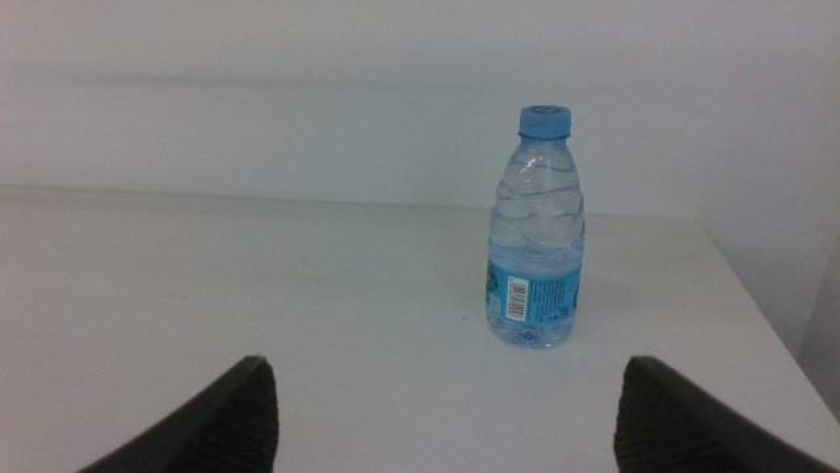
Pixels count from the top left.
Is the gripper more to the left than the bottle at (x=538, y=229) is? Yep.
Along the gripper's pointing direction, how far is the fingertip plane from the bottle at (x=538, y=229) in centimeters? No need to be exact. About 26 centimetres.
